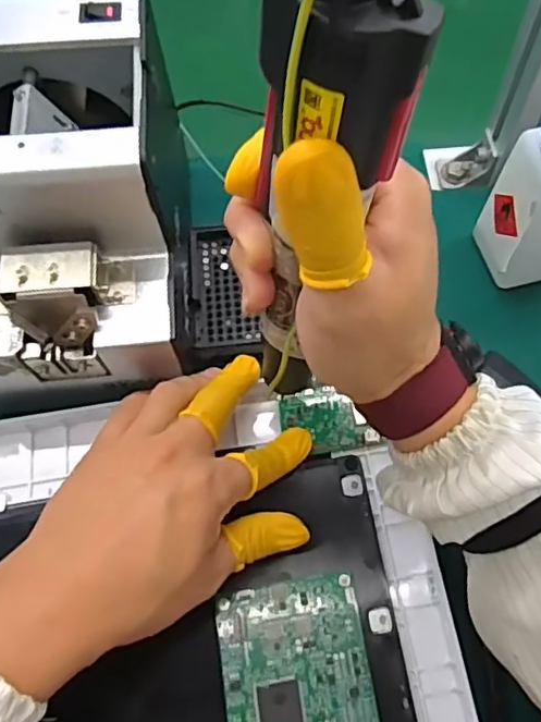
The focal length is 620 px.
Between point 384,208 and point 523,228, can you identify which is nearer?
point 384,208

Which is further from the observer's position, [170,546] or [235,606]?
[235,606]

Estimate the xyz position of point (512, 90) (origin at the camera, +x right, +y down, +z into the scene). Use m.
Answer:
(0.158, -0.175, 0.381)

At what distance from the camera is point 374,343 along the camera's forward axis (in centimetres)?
21.3

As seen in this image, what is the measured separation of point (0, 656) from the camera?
0.235 m

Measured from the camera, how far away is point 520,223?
35.0 centimetres

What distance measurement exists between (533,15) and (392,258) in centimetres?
24.1

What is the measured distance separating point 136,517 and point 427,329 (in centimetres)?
14.7

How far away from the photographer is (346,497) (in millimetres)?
342

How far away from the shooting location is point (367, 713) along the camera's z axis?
0.294 metres

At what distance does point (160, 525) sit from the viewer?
0.893 feet

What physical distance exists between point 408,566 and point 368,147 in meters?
0.236

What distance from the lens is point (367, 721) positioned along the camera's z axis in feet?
0.960

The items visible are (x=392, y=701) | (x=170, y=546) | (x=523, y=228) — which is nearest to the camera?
(x=170, y=546)

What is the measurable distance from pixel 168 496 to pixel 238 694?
10.5cm

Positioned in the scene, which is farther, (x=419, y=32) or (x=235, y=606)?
(x=235, y=606)

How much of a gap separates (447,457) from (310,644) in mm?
133

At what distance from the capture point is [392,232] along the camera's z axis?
206 millimetres

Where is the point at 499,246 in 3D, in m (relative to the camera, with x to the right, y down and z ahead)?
(0.148, -0.074, 0.382)

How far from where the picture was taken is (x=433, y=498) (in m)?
0.236

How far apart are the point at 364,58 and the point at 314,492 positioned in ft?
0.814

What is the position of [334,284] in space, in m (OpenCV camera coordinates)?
(0.021, -0.024, 0.189)

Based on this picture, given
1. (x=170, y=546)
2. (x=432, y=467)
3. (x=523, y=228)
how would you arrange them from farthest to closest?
(x=523, y=228) → (x=170, y=546) → (x=432, y=467)
